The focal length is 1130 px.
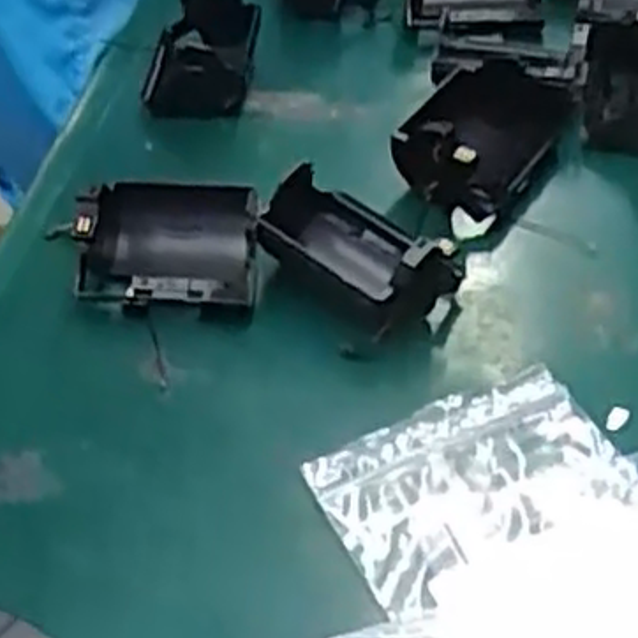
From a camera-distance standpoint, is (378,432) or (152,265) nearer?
(378,432)

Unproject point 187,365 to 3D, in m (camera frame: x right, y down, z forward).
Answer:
(-0.050, 0.018, 0.427)

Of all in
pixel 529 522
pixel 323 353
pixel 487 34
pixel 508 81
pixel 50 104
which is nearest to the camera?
pixel 529 522

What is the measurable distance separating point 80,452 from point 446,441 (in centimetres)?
12.7

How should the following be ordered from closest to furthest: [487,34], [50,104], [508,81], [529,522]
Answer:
1. [529,522]
2. [508,81]
3. [487,34]
4. [50,104]

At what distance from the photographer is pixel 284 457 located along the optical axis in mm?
392

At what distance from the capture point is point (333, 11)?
0.608 metres

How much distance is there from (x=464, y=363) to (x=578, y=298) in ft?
0.181

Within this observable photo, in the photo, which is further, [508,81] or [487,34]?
[487,34]

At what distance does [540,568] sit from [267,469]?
93mm

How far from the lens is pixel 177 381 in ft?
1.386

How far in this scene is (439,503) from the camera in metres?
0.380

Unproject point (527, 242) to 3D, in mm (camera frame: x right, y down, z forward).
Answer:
(86, -32, 473)

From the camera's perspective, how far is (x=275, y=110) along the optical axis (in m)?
0.545

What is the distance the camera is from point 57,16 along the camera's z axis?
2.883 ft

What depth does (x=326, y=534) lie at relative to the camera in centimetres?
37.5

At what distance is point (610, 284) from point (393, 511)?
142mm

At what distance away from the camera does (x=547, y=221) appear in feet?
1.578

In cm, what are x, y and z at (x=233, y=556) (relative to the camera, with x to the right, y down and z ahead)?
(-2.8, 7.5, 36.8)

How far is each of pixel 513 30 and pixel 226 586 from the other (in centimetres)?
33.7

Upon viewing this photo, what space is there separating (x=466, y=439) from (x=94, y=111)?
263 millimetres

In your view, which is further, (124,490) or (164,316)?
(164,316)

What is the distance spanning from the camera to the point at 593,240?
470 mm
